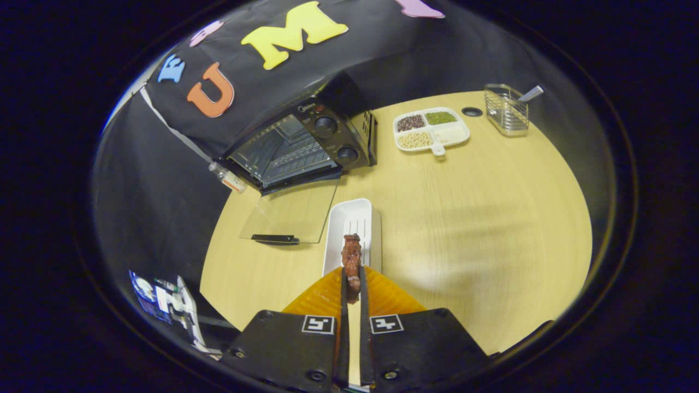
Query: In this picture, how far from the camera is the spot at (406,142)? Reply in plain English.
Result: Around 34.3 centimeters.
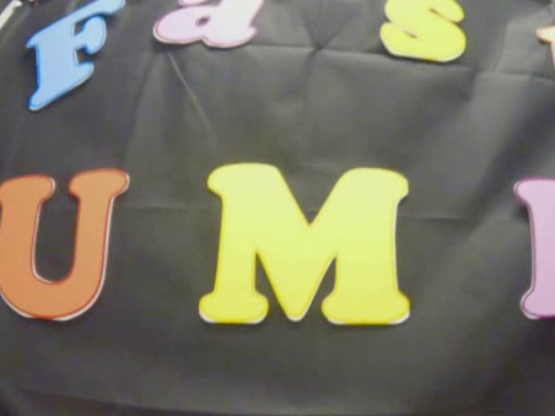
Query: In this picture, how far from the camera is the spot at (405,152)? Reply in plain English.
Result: Around 68.5 centimeters.
